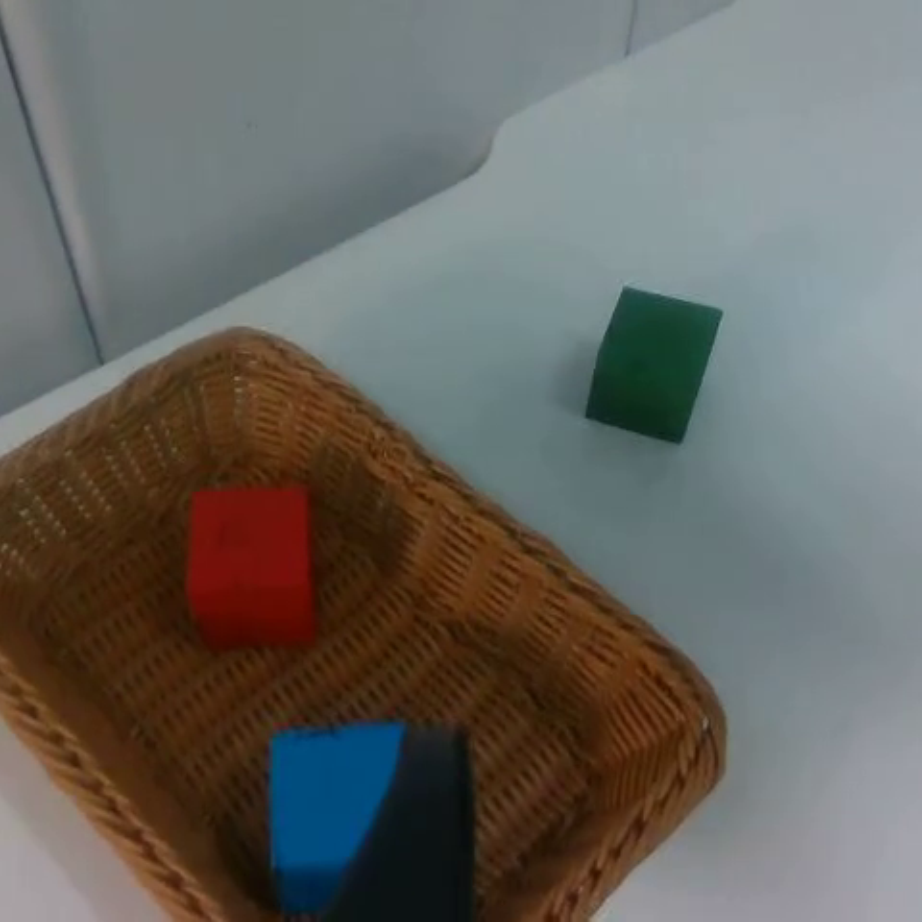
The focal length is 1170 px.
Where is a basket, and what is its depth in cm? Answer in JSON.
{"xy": [542, 546], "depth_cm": 46.8}
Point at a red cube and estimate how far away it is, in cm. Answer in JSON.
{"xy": [248, 561], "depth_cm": 46.6}
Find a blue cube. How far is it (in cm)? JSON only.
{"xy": [319, 809], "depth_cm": 40.4}
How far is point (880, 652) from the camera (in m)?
0.51
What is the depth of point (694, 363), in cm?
54.6
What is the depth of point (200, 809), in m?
0.46
